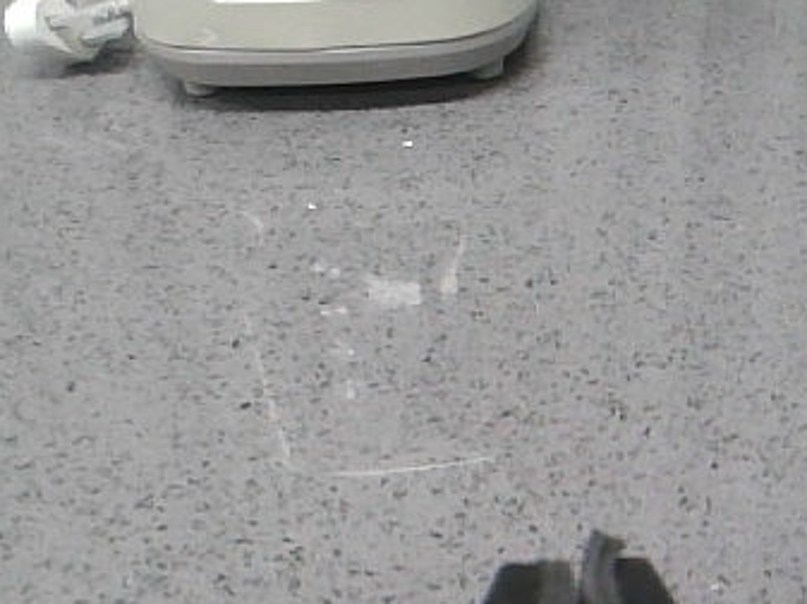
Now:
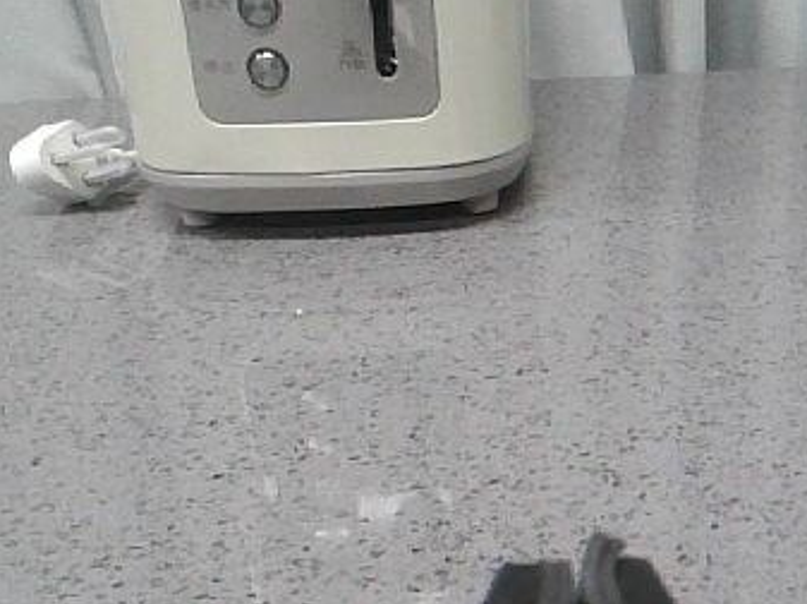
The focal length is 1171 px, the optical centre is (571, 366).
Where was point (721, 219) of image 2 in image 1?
[731, 87]
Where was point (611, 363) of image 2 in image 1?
[618, 272]
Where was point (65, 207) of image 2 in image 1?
[66, 69]
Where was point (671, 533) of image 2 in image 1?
[673, 474]
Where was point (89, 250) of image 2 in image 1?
[95, 125]
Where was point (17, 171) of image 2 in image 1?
[14, 36]
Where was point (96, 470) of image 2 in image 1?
[129, 397]
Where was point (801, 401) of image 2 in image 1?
[801, 319]
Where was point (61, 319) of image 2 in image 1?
[75, 214]
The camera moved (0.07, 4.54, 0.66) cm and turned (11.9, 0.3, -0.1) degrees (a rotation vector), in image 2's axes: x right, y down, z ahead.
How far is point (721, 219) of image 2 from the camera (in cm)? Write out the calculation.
Match in image 1: (731, 87)
Lens distortion: small
With the camera's turn undone = (731, 87) rotated by (-11.9, -0.3, 0.1) degrees = (721, 336)
Parallax in y = 336 - 219 = 117 px
Pixels from centre = 336 - 366 = -30 px
Depth = (focal length · move down - pixels from centre · move ahead) / parallax = (1171 · 4.54 - (-30) · 0.66) / 117 = (5316.34 - (-19.8)) / 117 = 5336.14 / 117 = 45.6 cm
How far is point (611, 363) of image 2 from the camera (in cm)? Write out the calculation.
Match in image 1: (618, 272)
Lens distortion: small
With the camera's turn undone = (618, 272) rotated by (-11.9, -0.3, 0.1) degrees = (612, 516)
Parallax in y = 516 - 363 = 153 px
Pixels from centre = 516 - 366 = 150 px
Depth = (focal length · move down - pixels from centre · move ahead) / parallax = (1171 · 4.54 - 150 · 0.66) / 153 = (5316.34 - 99) / 153 = 5217.34 / 153 = 34.1 cm
